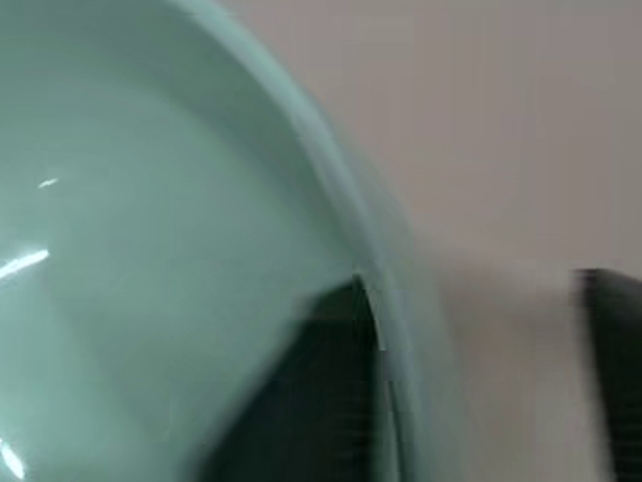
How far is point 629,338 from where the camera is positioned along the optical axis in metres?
0.077

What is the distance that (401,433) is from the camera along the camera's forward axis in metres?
0.083

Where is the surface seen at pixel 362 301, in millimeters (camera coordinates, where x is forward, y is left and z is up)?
(83, -5, -7)

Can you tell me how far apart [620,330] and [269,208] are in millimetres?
60

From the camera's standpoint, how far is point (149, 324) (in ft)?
0.466

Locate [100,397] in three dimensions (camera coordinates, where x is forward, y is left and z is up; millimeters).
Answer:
(149, 41, -30)

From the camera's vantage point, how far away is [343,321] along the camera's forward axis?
81 mm

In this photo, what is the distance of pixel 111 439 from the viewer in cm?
14.8

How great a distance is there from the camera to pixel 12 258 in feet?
0.489

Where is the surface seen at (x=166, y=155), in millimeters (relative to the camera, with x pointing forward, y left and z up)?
(128, 25, 14)

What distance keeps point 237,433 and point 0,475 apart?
102 mm

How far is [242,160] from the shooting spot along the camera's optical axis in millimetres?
120

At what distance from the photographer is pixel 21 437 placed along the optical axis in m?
0.154

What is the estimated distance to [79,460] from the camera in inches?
5.92

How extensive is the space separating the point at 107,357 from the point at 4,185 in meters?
0.036

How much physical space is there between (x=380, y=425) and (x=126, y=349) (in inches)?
3.12
